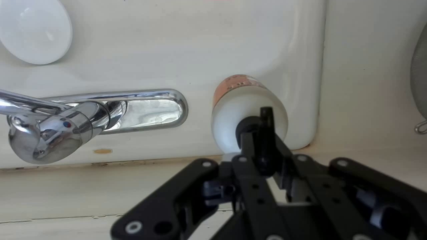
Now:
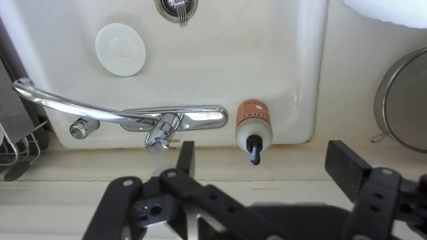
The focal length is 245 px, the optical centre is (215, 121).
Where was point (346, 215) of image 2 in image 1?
on the gripper
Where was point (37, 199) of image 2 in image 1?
out of view
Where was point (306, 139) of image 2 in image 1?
[306, 141]
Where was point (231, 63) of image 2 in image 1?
[195, 49]
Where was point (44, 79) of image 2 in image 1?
out of view
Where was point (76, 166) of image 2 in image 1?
out of view
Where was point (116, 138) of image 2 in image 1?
[7, 151]
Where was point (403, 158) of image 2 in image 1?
out of view
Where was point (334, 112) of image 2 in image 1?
[346, 97]
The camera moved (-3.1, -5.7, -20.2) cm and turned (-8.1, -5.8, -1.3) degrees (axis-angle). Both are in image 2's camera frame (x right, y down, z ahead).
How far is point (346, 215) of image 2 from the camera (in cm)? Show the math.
In image 1: it moves with the camera, so can't triangulate
Depth ≈ 8.9 cm
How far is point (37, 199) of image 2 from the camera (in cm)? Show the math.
In image 1: out of view, so can't triangulate
Depth ≈ 51.0 cm
